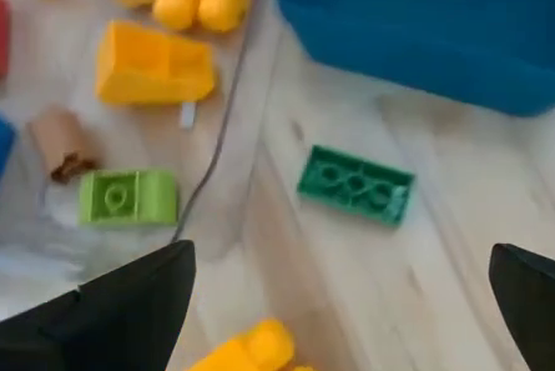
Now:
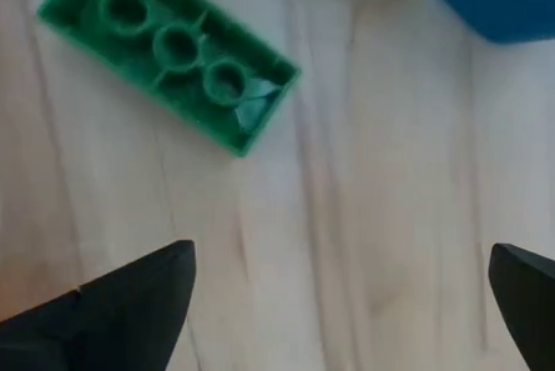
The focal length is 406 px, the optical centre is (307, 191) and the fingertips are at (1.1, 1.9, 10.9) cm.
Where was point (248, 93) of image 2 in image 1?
[393, 194]
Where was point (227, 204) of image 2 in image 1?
[399, 257]
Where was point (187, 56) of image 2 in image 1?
[360, 186]
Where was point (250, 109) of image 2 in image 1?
[396, 202]
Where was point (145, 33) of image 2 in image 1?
[340, 182]
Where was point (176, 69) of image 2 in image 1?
[356, 194]
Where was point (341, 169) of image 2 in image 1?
[459, 220]
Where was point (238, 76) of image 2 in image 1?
[386, 188]
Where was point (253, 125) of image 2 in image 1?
[400, 210]
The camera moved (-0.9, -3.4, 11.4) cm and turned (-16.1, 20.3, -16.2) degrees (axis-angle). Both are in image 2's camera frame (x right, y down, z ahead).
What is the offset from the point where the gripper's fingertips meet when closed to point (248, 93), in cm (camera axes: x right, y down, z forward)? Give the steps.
In image 1: (393, 194)
Lens distortion: small
With the camera's turn undone = (393, 194) rotated by (16.1, -20.3, 16.2) degrees = (261, 82)
Parallax in x = 261 - 248 = 13 px
Pixels from centre = 261 - 307 = -46 px
Depth = (focal length * move right - pixels from centre * move ahead) / parallax = (406 * (-0.9) - (-46) * 11.4) / 13 = (-365.4 - (-524.4)) / 13 = 159 / 13 = 12.2 cm
Right of the camera = (x - centre x) * depth / focal length = (248 - 307) * 12.2 / 406 = -1.8 cm
Down from the camera = (y - centre y) * depth / focal length = (93 - 191) * 12.2 / 406 = -2.9 cm
Offset = (right, down, depth) - fingertips = (-1.8, -2.9, 12.2) - (1.1, 1.9, 10.9) = (-2.9, -4.8, 1.3) cm
If I closed now, would that point be between the fingertips? no
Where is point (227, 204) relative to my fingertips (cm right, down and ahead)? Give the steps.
In image 1: (399, 257)
Lens distortion: small
With the camera's turn undone = (399, 257) rotated by (16.1, -20.3, 16.2) degrees = (249, 145)
Parallax in y = 145 - 204 = -59 px
Pixels from centre = 145 - 191 = -46 px
Depth = (focal length * move down - pixels from centre * move ahead) / parallax = (406 * (-3.4) - (-46) * 11.4) / (-59) = (-1380.4 - (-524.4)) / (-59) = -856 / (-59) = 14.5 cm
Right of the camera = (x - centre x) * depth / focal length = (227 - 307) * 14.5 / 406 = -2.9 cm
Down from the camera = (y - centre y) * depth / focal length = (204 - 191) * 14.5 / 406 = 0.5 cm
Offset = (right, down, depth) - fingertips = (-2.9, 0.5, 14.5) - (1.1, 1.9, 10.9) = (-4.0, -1.4, 3.6) cm
If I closed now, would that point be between the fingertips? no
